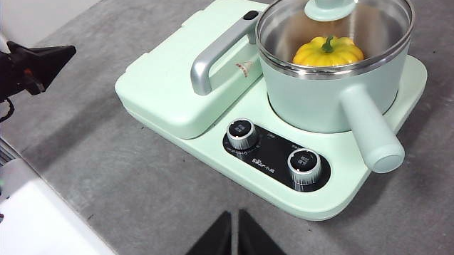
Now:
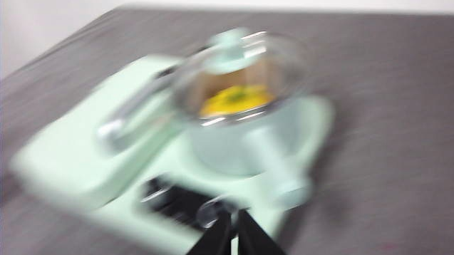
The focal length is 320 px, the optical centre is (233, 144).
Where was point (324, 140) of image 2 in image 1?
[417, 104]
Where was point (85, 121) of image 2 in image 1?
[174, 58]
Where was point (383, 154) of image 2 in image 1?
out of view
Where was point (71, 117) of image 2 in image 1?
[161, 53]
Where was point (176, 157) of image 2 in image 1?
[258, 104]
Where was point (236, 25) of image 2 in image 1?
out of view
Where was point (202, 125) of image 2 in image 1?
[295, 76]
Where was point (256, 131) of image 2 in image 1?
[352, 88]
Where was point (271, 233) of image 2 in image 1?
[349, 193]
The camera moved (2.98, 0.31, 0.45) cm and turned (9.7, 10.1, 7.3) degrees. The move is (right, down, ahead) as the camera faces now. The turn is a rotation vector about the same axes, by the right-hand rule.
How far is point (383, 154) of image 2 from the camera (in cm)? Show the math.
Match in image 1: out of view, so can't triangulate
Estimated depth ≈ 42.7 cm
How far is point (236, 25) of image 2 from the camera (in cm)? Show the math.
Match in image 1: out of view, so can't triangulate
Estimated depth ≈ 79.5 cm
